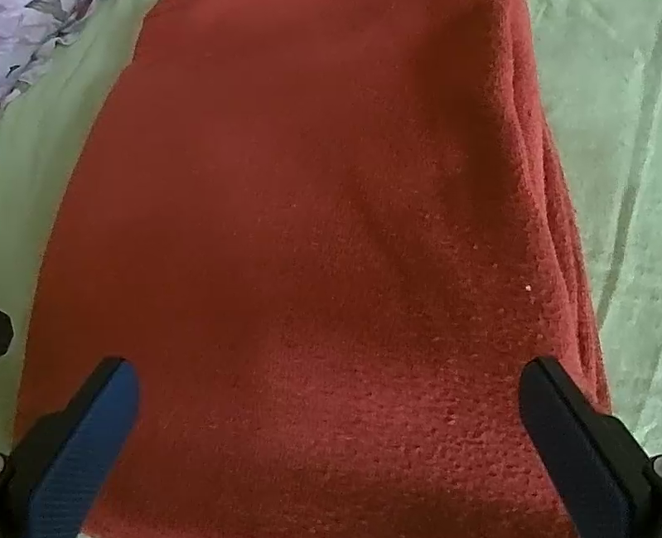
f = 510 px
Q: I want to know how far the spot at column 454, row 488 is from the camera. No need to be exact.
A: 14 cm
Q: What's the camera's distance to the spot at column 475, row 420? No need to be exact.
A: 14 cm
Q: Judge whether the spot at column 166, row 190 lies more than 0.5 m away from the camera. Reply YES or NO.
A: NO
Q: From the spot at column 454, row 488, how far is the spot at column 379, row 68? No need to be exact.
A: 17 cm
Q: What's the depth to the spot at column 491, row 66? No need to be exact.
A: 17 cm
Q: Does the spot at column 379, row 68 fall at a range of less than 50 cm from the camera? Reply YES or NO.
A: YES
